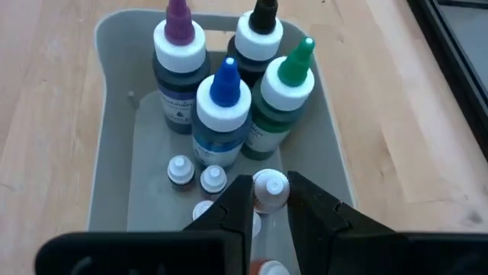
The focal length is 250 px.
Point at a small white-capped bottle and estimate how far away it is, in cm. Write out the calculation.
Location: (271, 183)
Edge pixels: (271, 169), (271, 211)
Apparent span = 211 - 169 = 42 px
True span ≈ 1.5 cm
Distance = focal length × true span / apparent span = 250 × 1.5 / 42 = 8.9 cm
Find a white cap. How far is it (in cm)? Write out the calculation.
Location: (181, 58)
Edge pixels: (155, 46), (204, 46)
Apparent span = 204 - 155 = 49 px
True span ≈ 2.5 cm
Distance = focal length × true span / apparent span = 250 × 2.5 / 49 = 12.8 cm
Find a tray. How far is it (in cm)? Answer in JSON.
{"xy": [138, 205], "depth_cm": 18.3}
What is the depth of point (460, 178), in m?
0.242
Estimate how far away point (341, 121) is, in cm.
24.5
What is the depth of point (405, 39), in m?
0.312
